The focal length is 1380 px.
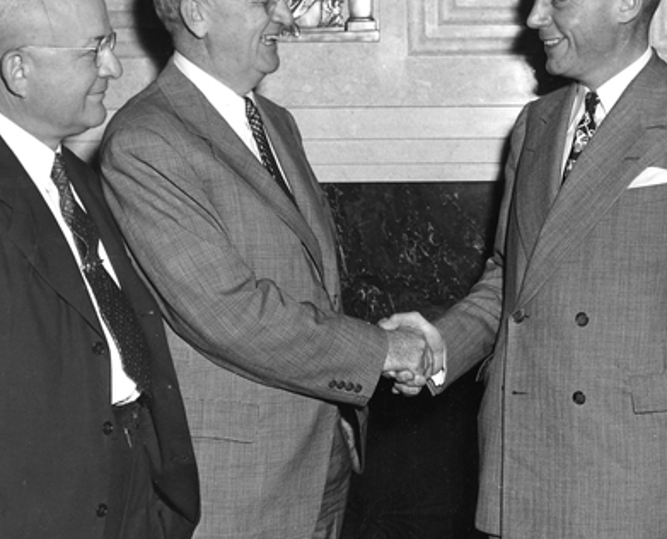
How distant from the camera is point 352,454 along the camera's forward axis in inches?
112

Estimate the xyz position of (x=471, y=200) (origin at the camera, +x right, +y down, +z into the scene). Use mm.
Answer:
(344, -171, 3423)

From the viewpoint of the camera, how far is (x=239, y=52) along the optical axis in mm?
2691

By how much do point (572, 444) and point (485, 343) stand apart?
1.43 ft

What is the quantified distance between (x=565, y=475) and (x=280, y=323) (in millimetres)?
605

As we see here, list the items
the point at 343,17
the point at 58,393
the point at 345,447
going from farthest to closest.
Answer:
the point at 343,17 > the point at 345,447 > the point at 58,393

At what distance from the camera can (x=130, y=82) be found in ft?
11.1

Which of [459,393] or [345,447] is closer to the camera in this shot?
[345,447]

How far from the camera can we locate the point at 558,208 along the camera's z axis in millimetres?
2597

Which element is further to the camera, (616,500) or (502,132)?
(502,132)

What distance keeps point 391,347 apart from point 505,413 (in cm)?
27

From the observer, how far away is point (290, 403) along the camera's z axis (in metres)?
2.64

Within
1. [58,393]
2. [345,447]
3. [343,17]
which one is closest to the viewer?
[58,393]

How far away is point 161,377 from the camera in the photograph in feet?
8.04

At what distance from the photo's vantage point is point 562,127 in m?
2.73

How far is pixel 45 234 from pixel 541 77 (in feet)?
4.88

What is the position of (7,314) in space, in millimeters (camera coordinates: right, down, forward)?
(-513, 73, 2214)

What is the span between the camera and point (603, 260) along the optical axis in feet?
8.39

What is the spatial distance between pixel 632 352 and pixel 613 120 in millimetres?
443

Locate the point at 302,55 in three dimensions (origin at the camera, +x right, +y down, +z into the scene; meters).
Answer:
(-0.07, -0.51, 3.37)

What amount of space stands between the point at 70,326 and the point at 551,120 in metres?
1.07

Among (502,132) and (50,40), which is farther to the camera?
(502,132)

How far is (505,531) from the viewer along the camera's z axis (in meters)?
2.63
